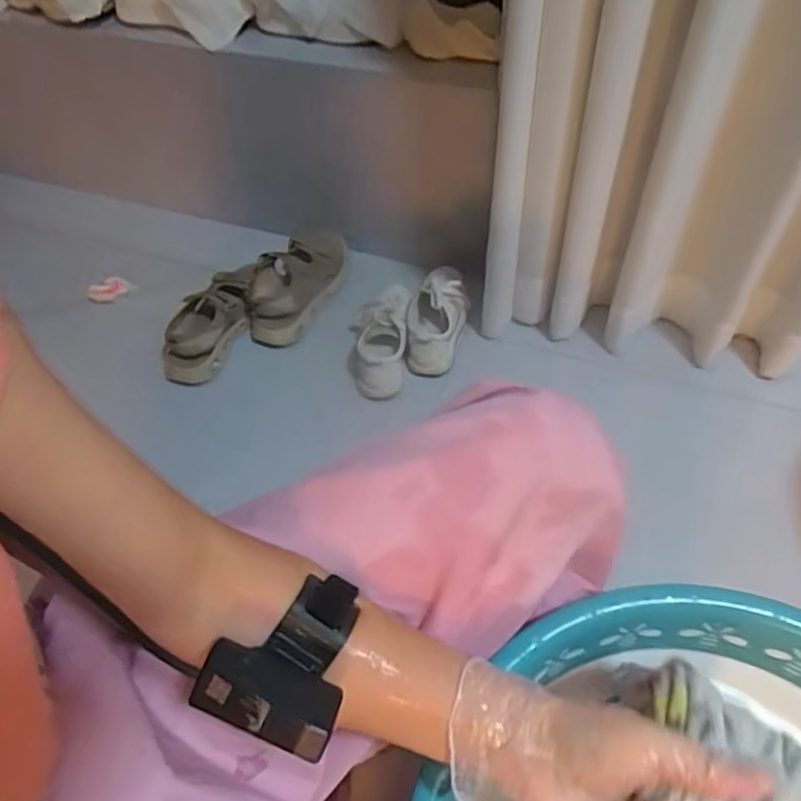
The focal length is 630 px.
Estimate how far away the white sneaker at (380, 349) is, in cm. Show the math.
Edge pixels: (389, 286), (380, 400)
Actual size across the line of sight: about 18.8 cm
Size in pixels = sqrt((389 - 380)^2 + (400 - 286)^2) = 114 px
Depth = focal length * actual size / size in pixels = 630 * 18.8 / 114 = 103.9 cm
